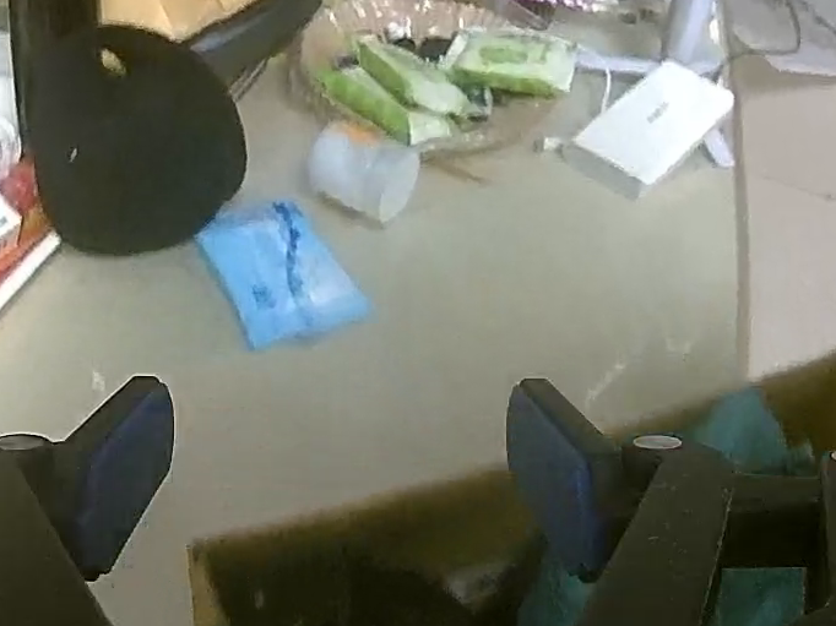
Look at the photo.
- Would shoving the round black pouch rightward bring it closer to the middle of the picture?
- yes
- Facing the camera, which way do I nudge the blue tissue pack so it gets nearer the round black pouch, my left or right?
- right
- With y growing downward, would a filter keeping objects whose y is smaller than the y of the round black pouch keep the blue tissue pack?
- no
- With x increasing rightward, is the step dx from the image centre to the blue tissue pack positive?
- no
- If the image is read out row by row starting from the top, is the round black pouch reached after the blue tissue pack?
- no
